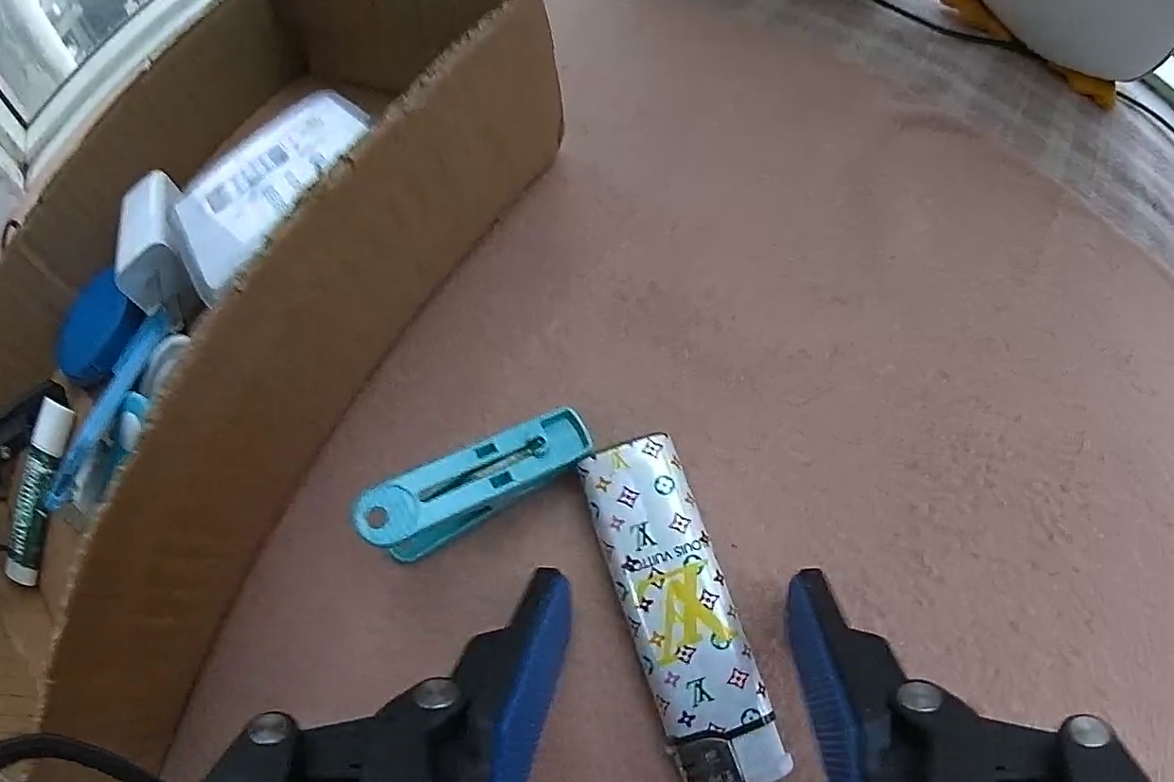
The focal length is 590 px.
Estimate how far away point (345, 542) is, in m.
0.131
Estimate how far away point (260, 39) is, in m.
0.159
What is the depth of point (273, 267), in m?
0.087
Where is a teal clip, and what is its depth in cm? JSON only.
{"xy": [475, 486], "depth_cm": 11.7}
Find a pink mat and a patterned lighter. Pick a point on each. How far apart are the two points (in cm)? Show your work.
Pink mat: at (958, 391), depth ≈ 14.7 cm
Patterned lighter: at (679, 608), depth ≈ 11.9 cm
Difference in the image plane ≈ 9.1 cm
Depth difference = 14.7 - 11.9 = 2.8 cm
Straight-line distance = sqrt(difference in the image plane^2 + depth difference^2) = sqrt(9.1^2 + 2.8^2) = 9.5 cm
